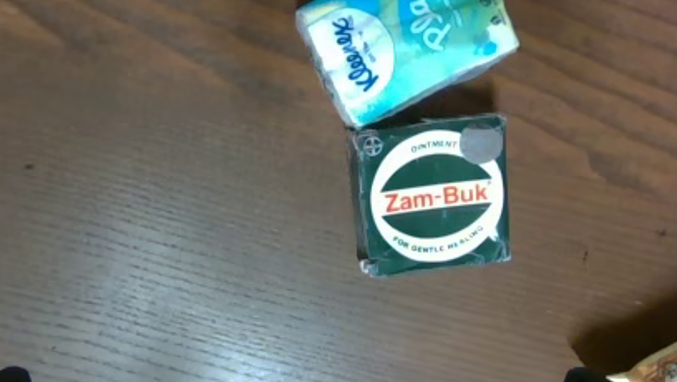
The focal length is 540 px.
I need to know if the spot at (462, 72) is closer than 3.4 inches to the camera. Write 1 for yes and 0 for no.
0
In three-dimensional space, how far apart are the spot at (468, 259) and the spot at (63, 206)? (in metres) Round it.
0.18 metres
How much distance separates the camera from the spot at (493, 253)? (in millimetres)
Around 236 millimetres.
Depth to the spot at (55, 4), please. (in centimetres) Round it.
Looks like 22 centimetres.
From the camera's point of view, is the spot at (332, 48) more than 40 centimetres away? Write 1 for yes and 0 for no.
0
